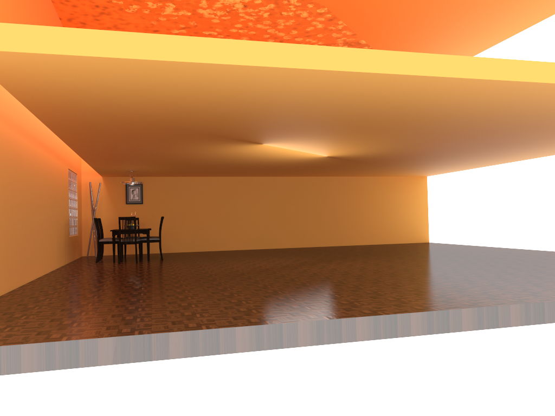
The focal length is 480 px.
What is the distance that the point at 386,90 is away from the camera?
12.8 feet

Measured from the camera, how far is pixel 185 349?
303 centimetres

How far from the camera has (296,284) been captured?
5.10 meters

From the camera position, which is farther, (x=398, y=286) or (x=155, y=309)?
(x=398, y=286)

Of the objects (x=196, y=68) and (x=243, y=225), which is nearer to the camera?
(x=196, y=68)

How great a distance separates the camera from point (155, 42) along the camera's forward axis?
303 centimetres

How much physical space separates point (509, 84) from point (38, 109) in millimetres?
3977

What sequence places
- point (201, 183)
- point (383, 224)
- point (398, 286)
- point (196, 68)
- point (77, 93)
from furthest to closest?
point (383, 224) > point (201, 183) > point (398, 286) > point (77, 93) > point (196, 68)

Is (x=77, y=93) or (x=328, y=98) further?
(x=328, y=98)

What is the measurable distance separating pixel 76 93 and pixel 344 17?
5921 millimetres

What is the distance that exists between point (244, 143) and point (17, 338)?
157 inches

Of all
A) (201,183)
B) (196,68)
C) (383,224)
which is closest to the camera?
(196,68)

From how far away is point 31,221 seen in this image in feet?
19.8

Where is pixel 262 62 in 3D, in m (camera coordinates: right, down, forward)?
(-0.10, -0.97, 3.21)

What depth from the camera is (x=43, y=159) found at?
265 inches

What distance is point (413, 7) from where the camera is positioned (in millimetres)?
8054

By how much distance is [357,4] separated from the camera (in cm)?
788

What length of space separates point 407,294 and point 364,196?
7930mm

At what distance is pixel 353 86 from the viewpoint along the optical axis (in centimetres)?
377

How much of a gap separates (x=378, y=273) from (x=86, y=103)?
378 centimetres

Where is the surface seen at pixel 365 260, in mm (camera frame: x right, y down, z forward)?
(1418, 842, 7736)

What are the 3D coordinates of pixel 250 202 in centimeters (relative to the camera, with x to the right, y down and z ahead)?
(-63, -12, 1130)

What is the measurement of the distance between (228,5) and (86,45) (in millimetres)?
5424
